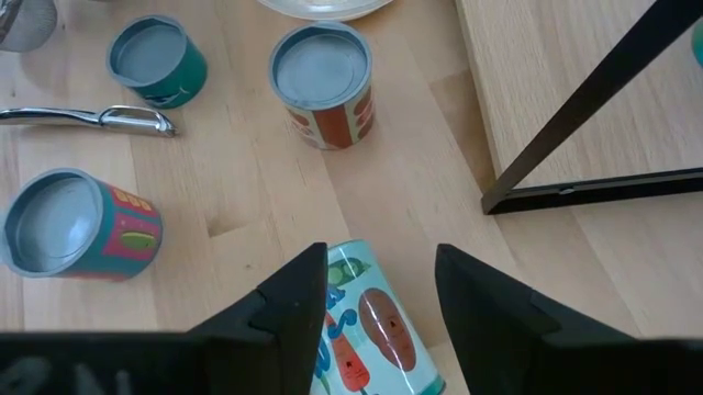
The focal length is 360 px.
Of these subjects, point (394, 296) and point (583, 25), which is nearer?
point (394, 296)

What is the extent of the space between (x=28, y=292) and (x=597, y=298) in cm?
38.1

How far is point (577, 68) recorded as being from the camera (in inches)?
8.26

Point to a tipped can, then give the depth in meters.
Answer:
[374,328], 0.166 meters

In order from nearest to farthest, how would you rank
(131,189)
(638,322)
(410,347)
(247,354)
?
(247,354) < (410,347) < (638,322) < (131,189)

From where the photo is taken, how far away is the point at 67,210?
21.3 centimetres

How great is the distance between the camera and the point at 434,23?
0.28m

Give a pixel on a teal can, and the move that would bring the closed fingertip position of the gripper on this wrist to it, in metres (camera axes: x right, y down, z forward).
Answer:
(157, 58), offset (-0.157, -0.124, 0.159)

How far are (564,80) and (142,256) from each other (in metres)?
0.29

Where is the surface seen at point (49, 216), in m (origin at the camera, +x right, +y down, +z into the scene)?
(-0.182, 0.011, 0.213)

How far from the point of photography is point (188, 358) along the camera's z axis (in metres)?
0.03

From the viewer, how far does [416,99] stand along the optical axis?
0.869 ft

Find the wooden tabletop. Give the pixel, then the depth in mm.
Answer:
[417, 198], 243 mm

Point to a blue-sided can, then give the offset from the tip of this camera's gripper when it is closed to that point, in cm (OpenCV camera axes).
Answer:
(77, 224), offset (-17.3, -0.3, 10.1)

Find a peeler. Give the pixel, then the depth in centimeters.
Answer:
(93, 116), 27.4 centimeters

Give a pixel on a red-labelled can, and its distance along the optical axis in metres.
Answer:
(322, 81), 0.216 metres

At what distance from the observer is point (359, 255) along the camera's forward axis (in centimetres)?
18.5

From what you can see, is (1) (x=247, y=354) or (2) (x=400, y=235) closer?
(1) (x=247, y=354)

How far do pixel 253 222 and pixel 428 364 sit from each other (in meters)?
0.15

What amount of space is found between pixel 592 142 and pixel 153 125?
295mm

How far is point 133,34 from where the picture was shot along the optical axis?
0.28m

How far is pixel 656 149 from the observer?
0.19m

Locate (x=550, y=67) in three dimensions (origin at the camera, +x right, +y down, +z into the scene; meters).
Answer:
(0.119, -0.078, 0.212)
